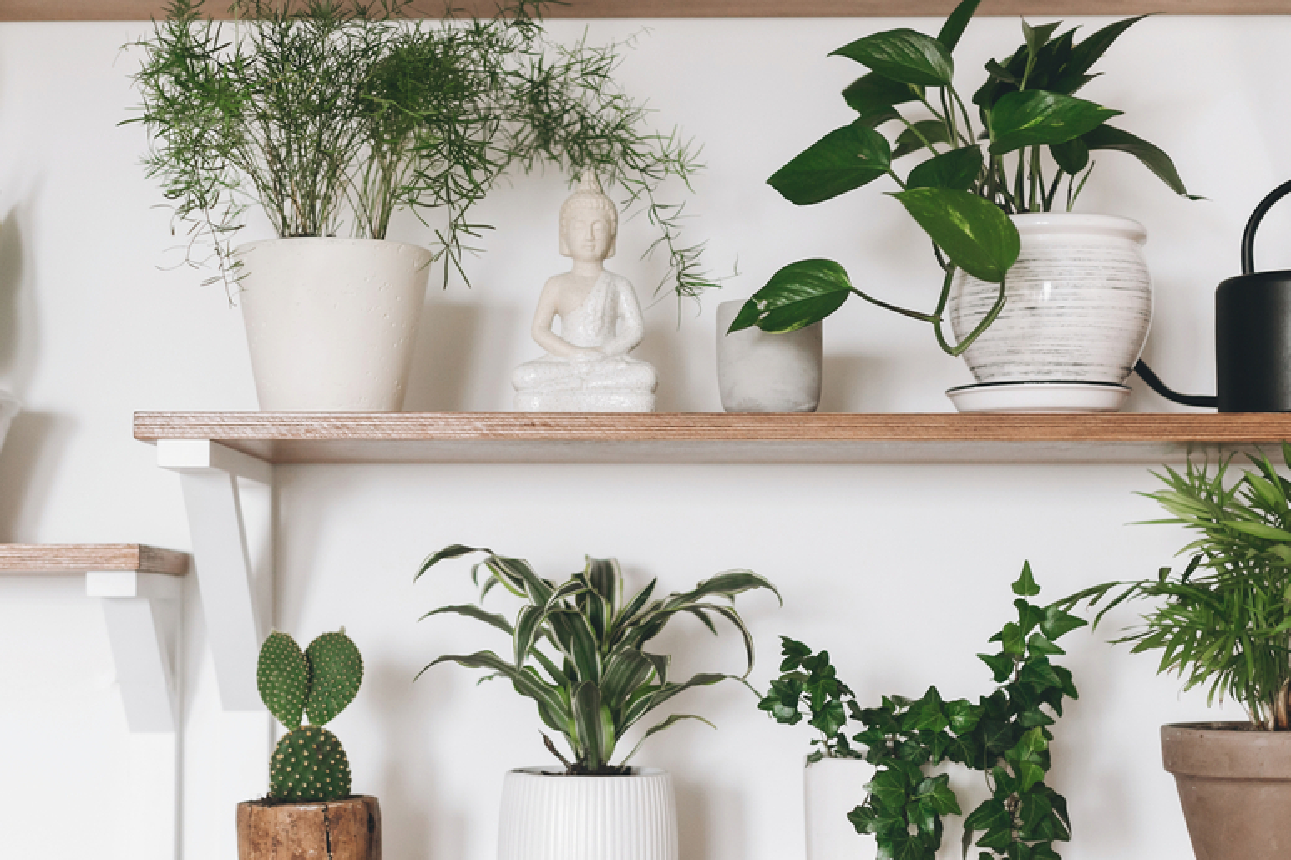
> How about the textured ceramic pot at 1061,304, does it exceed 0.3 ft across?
Yes.
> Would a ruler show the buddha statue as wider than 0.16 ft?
Yes.
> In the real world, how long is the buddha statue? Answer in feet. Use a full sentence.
The overall length of the buddha statue works out to 0.6 ft.
